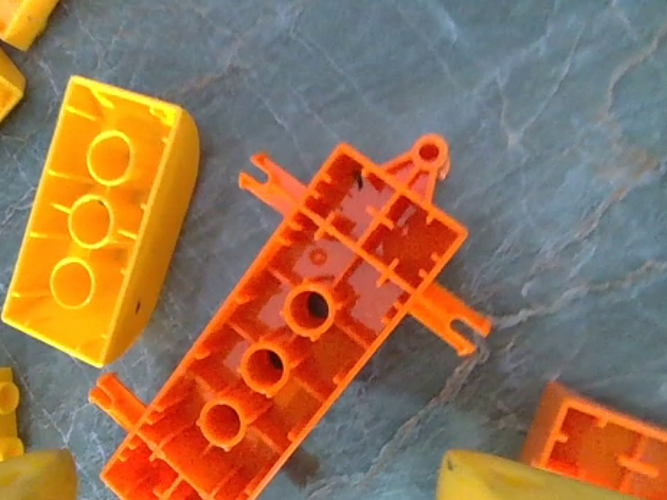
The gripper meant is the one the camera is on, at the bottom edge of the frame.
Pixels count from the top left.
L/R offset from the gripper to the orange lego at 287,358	Right by 0.6 centimetres.
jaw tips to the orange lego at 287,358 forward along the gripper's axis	2.9 centimetres.
